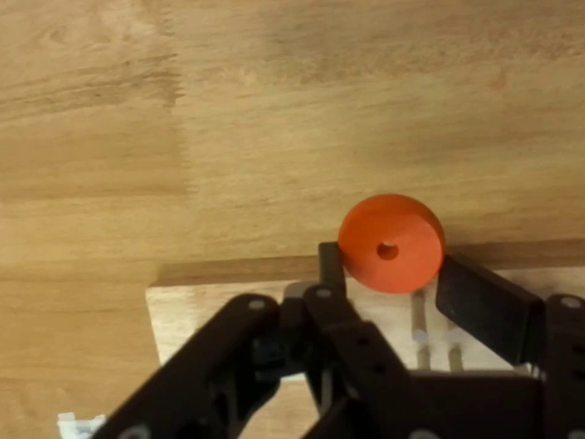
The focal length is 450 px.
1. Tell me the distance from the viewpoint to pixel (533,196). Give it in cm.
19.3 centimeters
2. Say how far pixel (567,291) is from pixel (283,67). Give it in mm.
160 millimeters
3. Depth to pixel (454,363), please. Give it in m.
0.204 meters
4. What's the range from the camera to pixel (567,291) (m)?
0.187 meters
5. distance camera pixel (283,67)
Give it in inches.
8.3 inches
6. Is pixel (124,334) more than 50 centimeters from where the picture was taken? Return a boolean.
false
